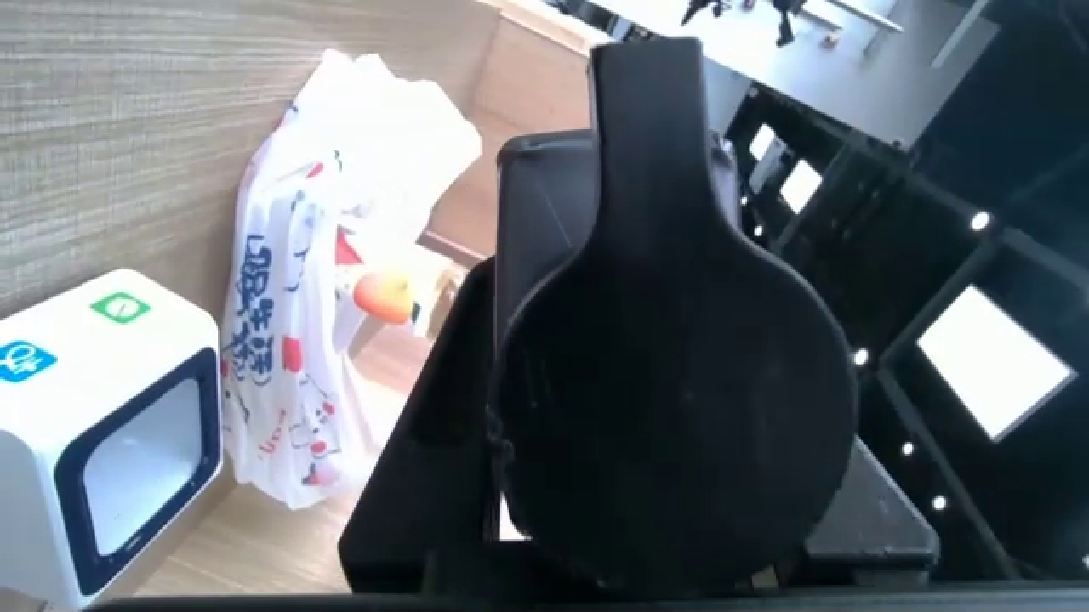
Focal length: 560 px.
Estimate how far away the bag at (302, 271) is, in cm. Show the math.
Physical size ~ 11.3 cm
Opposite edges: (235, 250), (410, 307)
Size in pixels = sqrt((410 - 235)**2 + (307 - 250)**2) = 184 px
Depth = focal length * physical size / size in pixels = 560 * 11.3 / 184 = 34.4 cm
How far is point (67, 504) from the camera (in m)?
0.20
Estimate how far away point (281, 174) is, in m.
0.32
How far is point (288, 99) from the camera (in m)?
0.33
